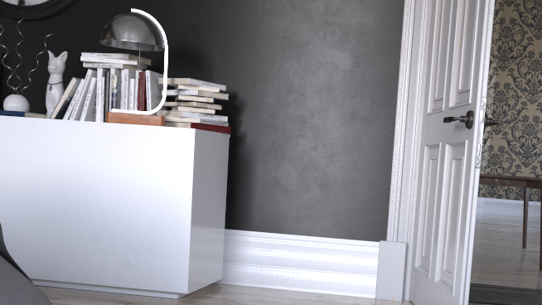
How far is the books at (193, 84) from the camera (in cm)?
405.2
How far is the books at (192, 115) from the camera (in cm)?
407.7
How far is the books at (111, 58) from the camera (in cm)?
414.9
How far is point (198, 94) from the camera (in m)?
4.061
